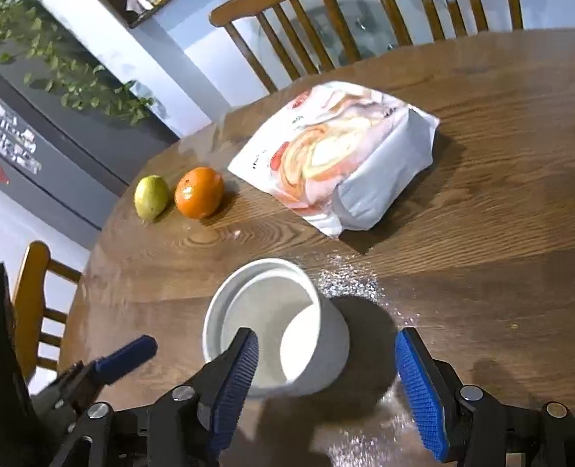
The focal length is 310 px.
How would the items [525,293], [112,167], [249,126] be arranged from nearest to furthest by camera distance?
[525,293], [249,126], [112,167]

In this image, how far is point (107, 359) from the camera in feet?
0.57

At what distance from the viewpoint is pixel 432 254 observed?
7.78 inches

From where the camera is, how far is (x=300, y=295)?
20.5 cm

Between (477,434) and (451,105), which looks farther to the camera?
(451,105)

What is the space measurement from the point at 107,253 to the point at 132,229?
9.1 cm

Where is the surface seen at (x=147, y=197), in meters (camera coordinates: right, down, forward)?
(-0.205, -0.054, 0.414)

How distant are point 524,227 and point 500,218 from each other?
0.02 meters

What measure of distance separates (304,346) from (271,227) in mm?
127

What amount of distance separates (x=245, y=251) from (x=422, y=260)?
0.558 ft

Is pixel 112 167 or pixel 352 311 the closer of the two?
pixel 352 311

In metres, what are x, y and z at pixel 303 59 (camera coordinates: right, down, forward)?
(0.038, -0.616, 0.959)

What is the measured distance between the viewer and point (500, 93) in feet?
0.76

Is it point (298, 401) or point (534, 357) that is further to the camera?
point (298, 401)

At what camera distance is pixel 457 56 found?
0.953 ft

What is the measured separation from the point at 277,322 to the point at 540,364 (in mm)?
182

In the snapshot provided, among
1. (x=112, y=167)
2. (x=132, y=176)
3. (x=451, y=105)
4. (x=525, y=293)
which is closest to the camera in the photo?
(x=525, y=293)

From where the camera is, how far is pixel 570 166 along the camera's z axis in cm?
16.0

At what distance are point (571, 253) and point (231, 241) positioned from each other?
30.7cm

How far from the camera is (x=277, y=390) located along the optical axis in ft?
0.48

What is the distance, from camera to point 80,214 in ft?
4.38

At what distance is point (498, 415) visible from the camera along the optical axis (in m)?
0.06

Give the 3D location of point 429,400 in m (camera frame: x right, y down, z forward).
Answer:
(0.040, 0.048, 0.072)
